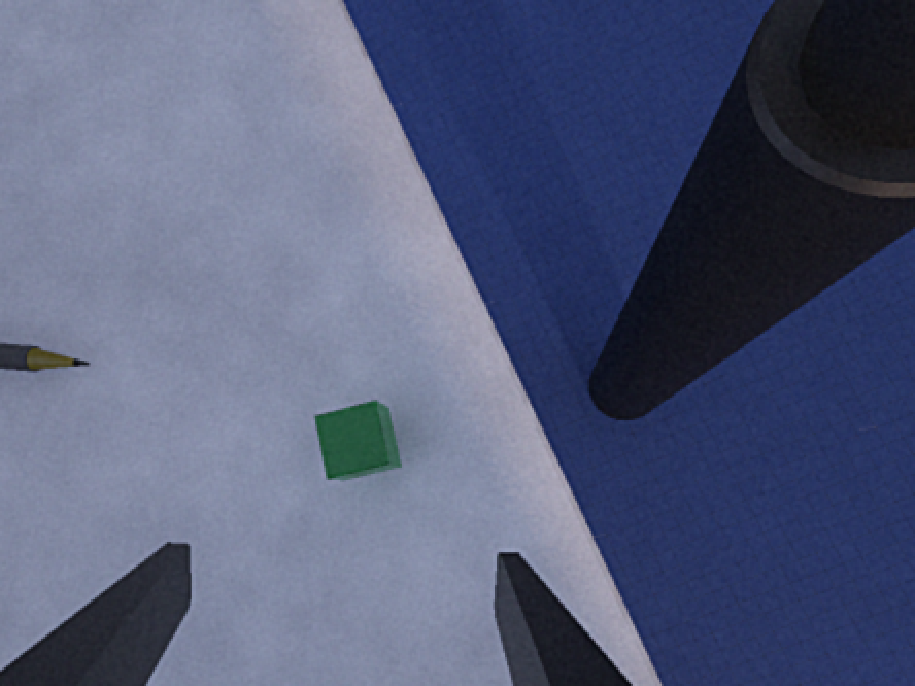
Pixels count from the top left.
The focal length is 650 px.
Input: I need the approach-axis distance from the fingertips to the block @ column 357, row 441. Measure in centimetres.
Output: 9.3
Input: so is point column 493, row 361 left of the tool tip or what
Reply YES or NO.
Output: NO
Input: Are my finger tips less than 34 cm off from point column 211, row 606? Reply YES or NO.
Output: YES
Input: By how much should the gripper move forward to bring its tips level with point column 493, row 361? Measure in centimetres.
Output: 11.6
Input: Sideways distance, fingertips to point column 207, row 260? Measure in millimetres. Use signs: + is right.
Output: -68
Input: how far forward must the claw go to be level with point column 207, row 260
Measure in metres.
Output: 0.156
